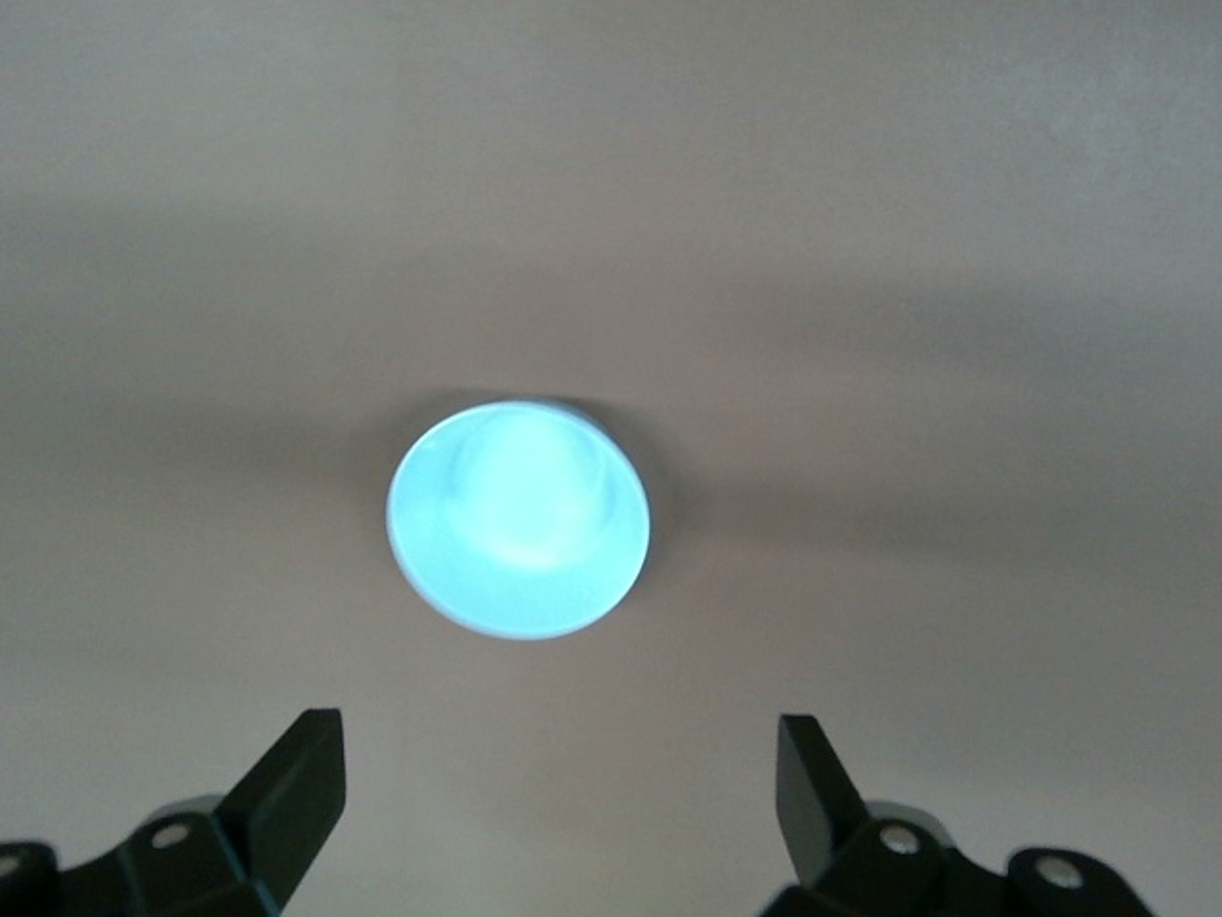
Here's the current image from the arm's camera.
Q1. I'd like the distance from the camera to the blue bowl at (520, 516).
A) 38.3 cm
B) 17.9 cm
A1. A

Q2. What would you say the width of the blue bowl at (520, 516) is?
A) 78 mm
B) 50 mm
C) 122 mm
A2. C

